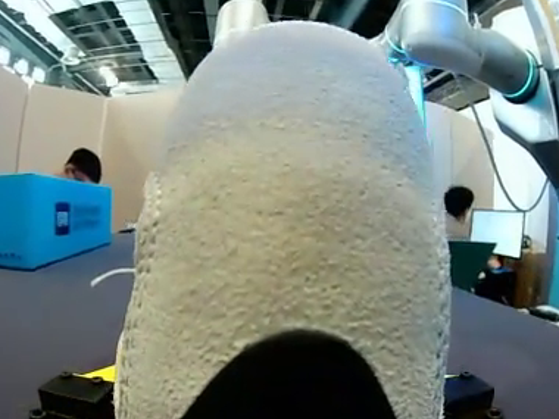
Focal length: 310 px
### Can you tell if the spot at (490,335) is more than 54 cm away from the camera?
no

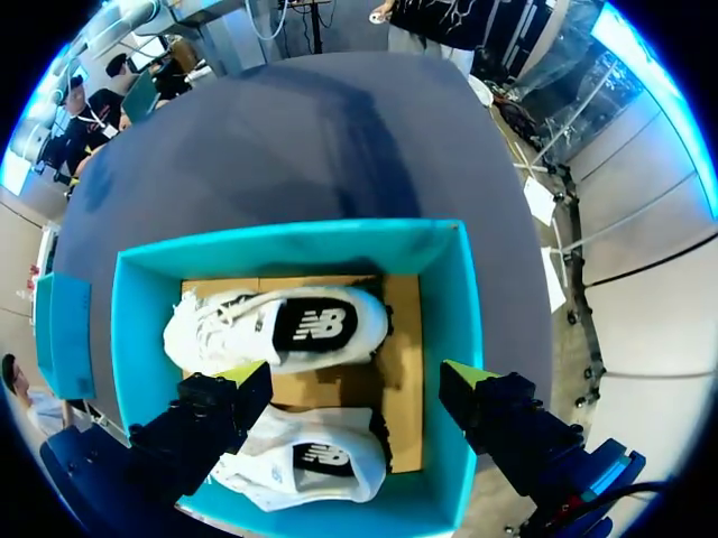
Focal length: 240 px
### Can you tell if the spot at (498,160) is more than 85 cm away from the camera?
no

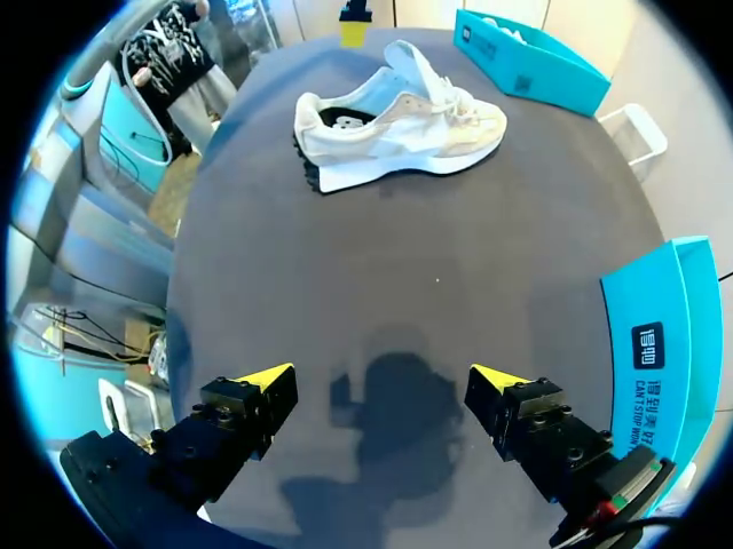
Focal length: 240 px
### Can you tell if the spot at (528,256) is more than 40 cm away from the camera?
no

